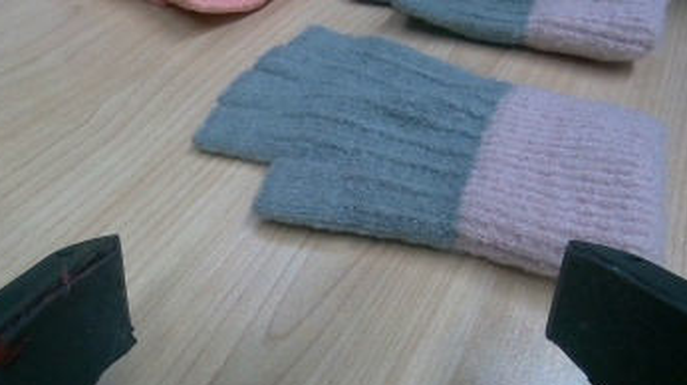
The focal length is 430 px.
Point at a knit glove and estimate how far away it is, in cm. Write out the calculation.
Pixel: (439, 157)
Opposite edges: (217, 107), (661, 196)
Span in the image = sqrt((661 - 217)**2 + (196 - 107)**2) = 453 px
Physical span ~ 15.6 cm
Depth = focal length * physical span / span in the image = 430 * 15.6 / 453 = 14.8 cm
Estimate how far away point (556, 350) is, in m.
0.116
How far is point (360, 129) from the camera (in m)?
0.158
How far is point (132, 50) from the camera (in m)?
0.225
